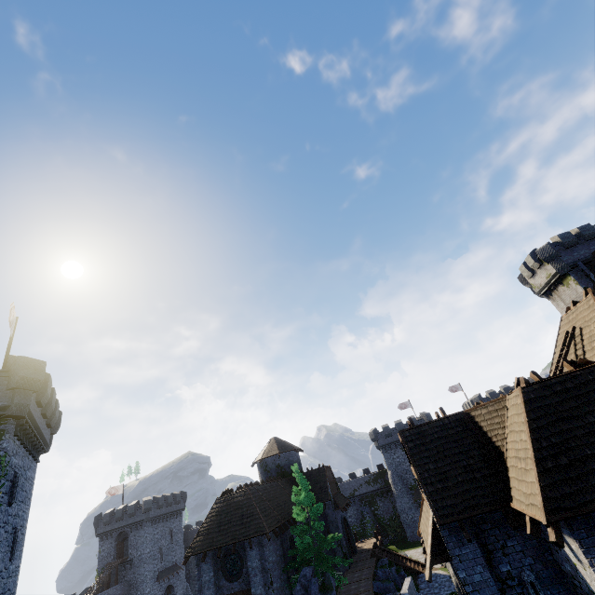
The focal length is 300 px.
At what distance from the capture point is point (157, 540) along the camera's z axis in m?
51.6

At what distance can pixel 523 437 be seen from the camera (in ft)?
32.2

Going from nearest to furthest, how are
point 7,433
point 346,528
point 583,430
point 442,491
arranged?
point 583,430
point 442,491
point 7,433
point 346,528

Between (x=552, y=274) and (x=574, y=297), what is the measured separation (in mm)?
3275

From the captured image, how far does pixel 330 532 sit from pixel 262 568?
12.3 metres

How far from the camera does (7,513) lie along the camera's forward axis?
16298 millimetres

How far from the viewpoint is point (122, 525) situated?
51.4 m

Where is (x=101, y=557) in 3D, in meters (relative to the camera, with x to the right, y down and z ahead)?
(-33.19, 44.16, 50.58)

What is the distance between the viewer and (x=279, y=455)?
35.7 meters

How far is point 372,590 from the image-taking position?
74.7 feet

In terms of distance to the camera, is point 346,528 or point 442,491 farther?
point 346,528

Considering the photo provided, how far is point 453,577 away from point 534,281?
37.6 metres

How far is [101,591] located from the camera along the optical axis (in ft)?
153

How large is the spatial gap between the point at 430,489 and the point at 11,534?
23233 mm

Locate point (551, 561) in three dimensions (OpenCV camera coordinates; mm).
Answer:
(8267, 8577, 9704)

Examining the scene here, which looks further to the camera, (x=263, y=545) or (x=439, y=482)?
(x=263, y=545)

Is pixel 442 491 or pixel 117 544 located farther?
pixel 117 544

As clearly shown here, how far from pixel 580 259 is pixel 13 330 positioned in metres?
51.6

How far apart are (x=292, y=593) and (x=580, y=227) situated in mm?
45599

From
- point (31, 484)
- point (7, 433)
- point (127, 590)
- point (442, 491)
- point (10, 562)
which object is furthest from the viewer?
point (127, 590)

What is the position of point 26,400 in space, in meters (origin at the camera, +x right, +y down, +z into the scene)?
(-15.31, 5.86, 16.83)

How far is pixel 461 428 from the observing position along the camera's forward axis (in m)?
12.9

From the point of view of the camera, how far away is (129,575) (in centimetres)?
4808
